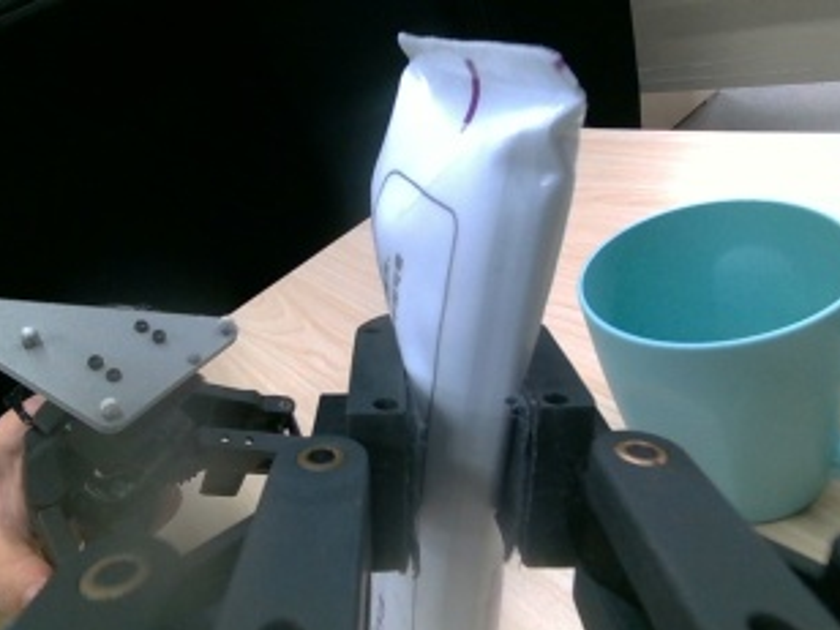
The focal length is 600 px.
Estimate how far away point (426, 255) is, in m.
0.078
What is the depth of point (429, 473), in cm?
8.5
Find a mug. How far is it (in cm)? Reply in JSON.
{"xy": [743, 355], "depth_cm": 17.1}
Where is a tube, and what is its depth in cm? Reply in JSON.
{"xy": [478, 205], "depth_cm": 7.1}
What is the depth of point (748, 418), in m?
0.187
